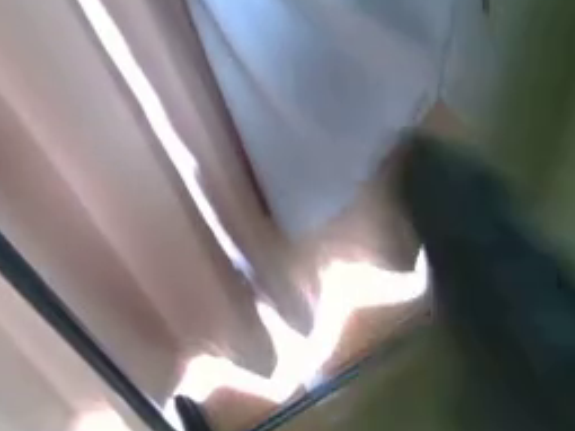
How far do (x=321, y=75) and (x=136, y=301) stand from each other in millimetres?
518

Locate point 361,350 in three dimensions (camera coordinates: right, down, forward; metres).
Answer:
(0.108, 0.214, 1.247)

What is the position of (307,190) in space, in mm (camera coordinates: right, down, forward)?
(19, -31, 948)

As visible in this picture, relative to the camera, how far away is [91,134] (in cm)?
80.4

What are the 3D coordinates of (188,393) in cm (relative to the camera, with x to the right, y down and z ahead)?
(-17.4, 30.4, 127.4)

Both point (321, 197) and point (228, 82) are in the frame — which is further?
point (321, 197)

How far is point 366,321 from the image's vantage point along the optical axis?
4.170ft

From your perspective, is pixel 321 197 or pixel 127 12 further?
pixel 321 197

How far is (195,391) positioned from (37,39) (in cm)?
75.9

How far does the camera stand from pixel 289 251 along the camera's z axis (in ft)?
3.675

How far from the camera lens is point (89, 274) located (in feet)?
3.220

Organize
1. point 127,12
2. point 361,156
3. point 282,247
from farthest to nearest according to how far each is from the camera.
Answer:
point 282,247
point 361,156
point 127,12

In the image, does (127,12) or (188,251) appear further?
(188,251)

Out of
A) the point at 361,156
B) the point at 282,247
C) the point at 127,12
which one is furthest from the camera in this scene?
the point at 282,247

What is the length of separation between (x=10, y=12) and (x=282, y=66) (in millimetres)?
271

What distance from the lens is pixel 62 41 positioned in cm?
68.9

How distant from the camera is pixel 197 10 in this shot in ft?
2.365

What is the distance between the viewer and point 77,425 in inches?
48.08

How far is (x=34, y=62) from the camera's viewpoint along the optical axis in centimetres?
71.2

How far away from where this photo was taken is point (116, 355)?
1083mm

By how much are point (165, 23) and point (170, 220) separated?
285 millimetres

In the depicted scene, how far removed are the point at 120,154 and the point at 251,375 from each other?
557 millimetres

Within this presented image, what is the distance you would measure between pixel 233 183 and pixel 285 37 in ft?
0.888
